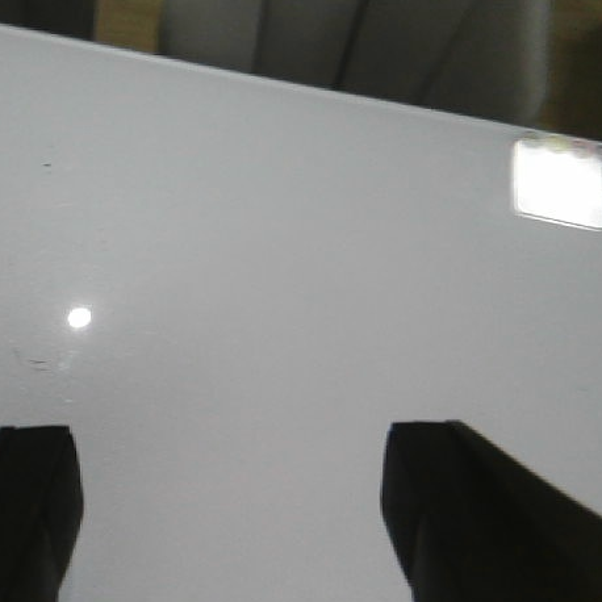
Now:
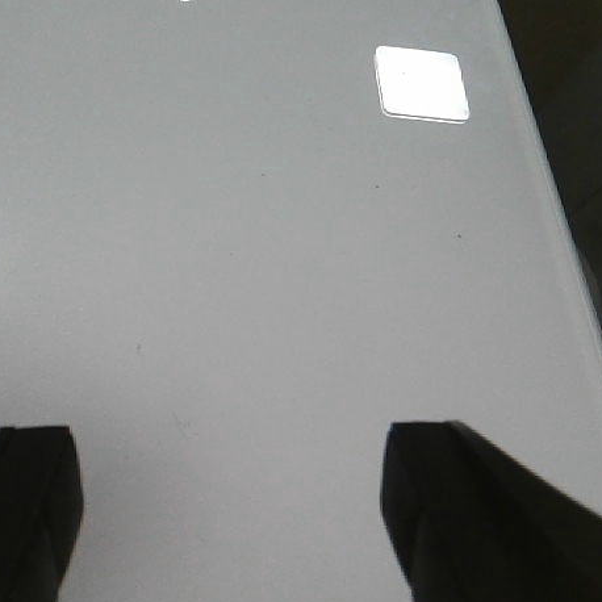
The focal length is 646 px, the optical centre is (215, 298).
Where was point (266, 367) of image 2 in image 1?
out of view
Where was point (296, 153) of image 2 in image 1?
hidden
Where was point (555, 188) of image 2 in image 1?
out of view
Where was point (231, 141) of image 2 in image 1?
hidden
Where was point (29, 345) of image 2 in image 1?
out of view
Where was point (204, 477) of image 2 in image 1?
out of view
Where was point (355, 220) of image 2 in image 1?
hidden
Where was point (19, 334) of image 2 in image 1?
out of view
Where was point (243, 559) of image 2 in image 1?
out of view
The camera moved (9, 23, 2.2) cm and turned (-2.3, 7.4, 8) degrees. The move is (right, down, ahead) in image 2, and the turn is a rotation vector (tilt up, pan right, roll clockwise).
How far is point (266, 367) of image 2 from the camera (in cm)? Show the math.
In image 1: out of view, so can't triangulate
Estimated depth ≈ 45.2 cm
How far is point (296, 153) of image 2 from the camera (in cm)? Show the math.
In image 1: hidden, so can't triangulate
Estimated depth ≈ 55.0 cm
